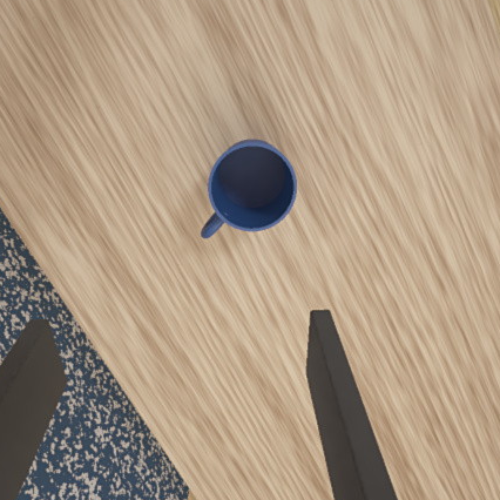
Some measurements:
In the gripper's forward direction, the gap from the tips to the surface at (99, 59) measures 412 millimeters.
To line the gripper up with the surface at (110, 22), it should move 109 millimeters to the left and 68 millimeters up.
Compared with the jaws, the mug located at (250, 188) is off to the right.
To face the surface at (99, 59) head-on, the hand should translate 125 millimeters to the left and 33 millimeters up.
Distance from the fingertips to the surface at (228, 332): 436 millimeters.
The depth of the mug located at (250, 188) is 475 millimeters.
